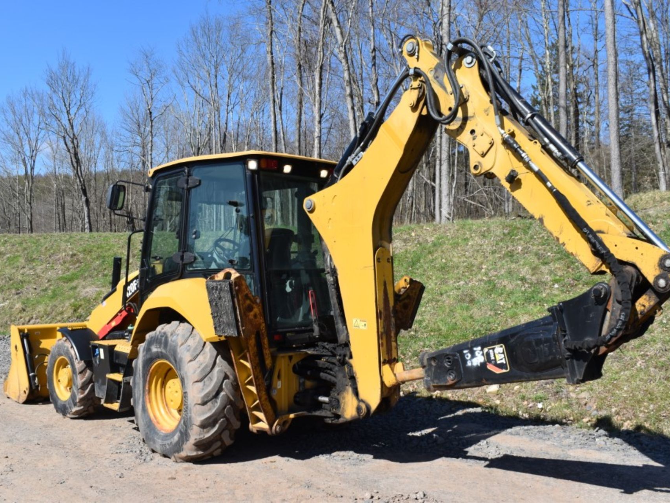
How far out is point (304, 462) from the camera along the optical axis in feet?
18.1

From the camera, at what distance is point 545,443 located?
604cm

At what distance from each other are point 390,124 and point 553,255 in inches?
338

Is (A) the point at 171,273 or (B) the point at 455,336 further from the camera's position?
(B) the point at 455,336

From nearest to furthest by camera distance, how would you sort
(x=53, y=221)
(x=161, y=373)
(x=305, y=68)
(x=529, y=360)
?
(x=529, y=360) < (x=161, y=373) < (x=305, y=68) < (x=53, y=221)

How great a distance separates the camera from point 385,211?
5175 mm

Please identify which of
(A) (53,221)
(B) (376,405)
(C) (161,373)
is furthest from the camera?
(A) (53,221)

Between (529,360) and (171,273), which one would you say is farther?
(171,273)

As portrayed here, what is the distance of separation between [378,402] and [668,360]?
471cm

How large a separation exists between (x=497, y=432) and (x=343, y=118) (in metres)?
32.3

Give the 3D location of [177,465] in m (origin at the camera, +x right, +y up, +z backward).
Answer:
(-1.34, -1.82, -5.51)

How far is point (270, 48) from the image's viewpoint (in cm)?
2424

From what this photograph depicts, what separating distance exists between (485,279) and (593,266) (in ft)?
27.9

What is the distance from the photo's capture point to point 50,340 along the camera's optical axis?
27.8ft

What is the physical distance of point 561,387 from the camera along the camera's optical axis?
782 cm

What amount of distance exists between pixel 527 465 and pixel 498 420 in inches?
69.0

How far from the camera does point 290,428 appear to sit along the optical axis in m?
6.65

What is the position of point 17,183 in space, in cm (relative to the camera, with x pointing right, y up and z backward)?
(-2422, 521, -4936)

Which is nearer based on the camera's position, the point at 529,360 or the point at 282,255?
the point at 529,360

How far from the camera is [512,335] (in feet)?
14.0

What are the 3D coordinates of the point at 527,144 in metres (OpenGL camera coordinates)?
(1.25, 0.69, -4.19)

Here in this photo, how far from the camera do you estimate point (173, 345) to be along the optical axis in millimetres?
5588

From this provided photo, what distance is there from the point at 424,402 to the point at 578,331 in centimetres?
423
